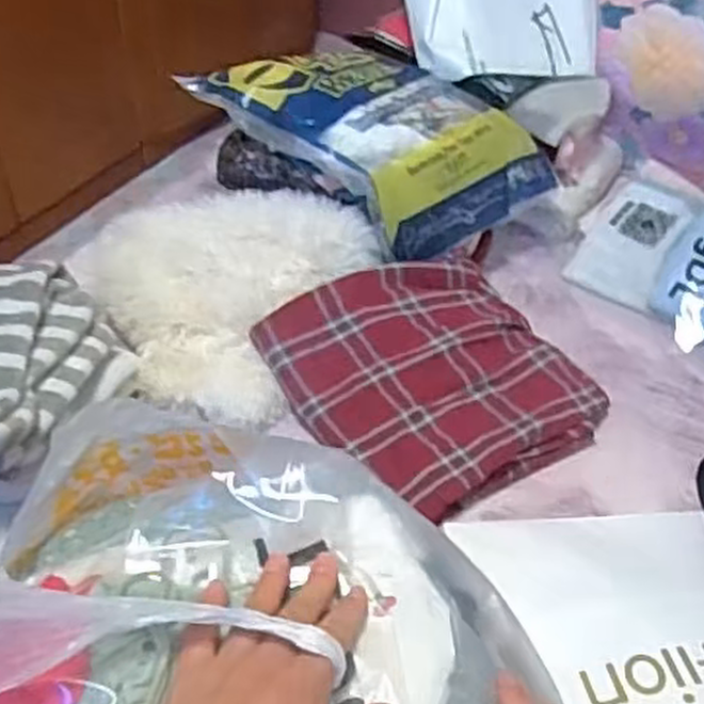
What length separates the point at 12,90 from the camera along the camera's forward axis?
1553 millimetres

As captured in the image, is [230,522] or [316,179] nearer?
[230,522]

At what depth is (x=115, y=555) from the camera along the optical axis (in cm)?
47.6

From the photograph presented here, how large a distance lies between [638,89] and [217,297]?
64.1cm

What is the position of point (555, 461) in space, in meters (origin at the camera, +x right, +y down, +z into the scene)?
(0.197, 0.106, 0.813)

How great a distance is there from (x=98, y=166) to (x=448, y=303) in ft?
3.72

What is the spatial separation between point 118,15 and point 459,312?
1.14m

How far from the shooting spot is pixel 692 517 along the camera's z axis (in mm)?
753

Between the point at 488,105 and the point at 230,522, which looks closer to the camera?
the point at 230,522

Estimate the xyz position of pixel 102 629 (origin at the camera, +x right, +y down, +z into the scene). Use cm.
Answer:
(-11.4, 12.7, 39.0)

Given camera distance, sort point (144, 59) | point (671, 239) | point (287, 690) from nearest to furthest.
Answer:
point (287, 690) → point (671, 239) → point (144, 59)

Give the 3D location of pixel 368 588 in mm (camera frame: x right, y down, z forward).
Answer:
(9, 128, 457)

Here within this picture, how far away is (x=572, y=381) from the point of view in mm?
843

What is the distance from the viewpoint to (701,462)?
0.81 meters

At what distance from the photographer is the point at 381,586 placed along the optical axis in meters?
0.46

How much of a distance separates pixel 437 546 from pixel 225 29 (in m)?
1.73

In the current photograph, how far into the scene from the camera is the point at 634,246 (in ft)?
3.32

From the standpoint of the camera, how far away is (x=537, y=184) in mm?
1017

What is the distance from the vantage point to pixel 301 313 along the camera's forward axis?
86.8 centimetres

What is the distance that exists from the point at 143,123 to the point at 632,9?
107.5 centimetres

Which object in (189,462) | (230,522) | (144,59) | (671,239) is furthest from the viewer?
(144,59)

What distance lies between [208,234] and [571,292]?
16.75 inches
